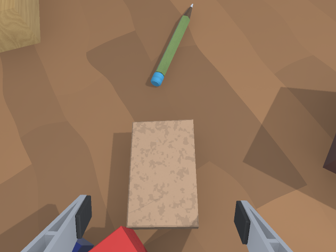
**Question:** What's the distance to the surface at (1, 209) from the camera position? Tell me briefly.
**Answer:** About 16.5 cm from the camera.

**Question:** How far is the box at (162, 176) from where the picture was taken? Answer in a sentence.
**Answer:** The camera is 14.4 cm from the box at (162, 176).

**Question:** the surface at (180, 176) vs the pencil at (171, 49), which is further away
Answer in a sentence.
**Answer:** The pencil at (171, 49) is deeper.

